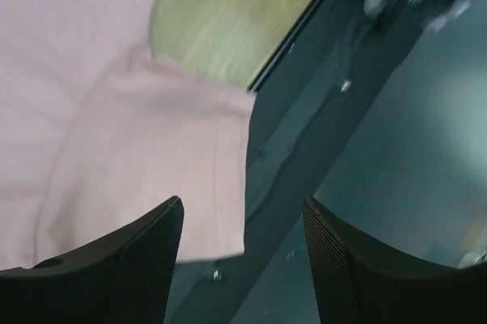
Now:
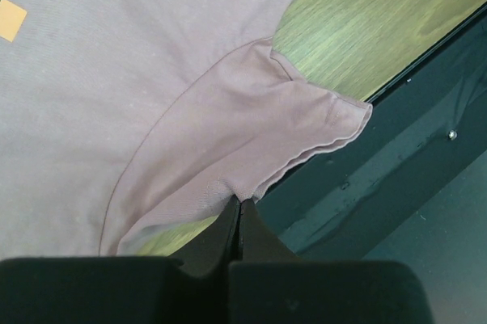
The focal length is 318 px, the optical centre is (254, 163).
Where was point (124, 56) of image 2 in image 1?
[7, 91]
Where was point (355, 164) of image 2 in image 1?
[266, 134]
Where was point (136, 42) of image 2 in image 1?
[14, 76]
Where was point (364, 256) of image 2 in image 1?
[301, 213]
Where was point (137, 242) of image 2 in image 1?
hidden
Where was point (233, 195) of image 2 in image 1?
moved
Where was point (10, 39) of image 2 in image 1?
out of view
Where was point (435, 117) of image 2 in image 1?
[326, 73]
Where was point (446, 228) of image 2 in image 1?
[368, 168]
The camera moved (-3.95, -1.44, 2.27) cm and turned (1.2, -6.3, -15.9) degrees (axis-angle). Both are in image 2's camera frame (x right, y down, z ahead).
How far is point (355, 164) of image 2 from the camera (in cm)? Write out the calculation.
In image 1: (266, 134)
Lens distortion: small
With the camera's turn undone = (266, 134) rotated by (-1.2, 6.3, 15.9) degrees = (307, 150)
Shift in x = 307 - 355 = -48 px
Pixels from centre = 307 - 254 = 53 px
Depth = (focal length * move right - pixels from centre * move ahead) / shift = (318 * (-3.95) - 53 * 2.27) / (-48) = (-1256.1 - 120.31) / (-48) = -1376.41 / (-48) = 28.7 cm
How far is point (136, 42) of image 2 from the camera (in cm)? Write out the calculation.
In image 1: (14, 76)
Lens distortion: small
With the camera's turn undone = (14, 76) rotated by (-1.2, 6.3, 15.9) degrees = (95, 35)
Shift in x = 95 - 136 = -41 px
Pixels from centre = 95 - 254 = -159 px
Depth = (focal length * move right - pixels from centre * move ahead) / shift = (318 * (-3.95) - (-159) * 2.27) / (-41) = (-1256.1 - (-360.93)) / (-41) = -895.17 / (-41) = 21.8 cm
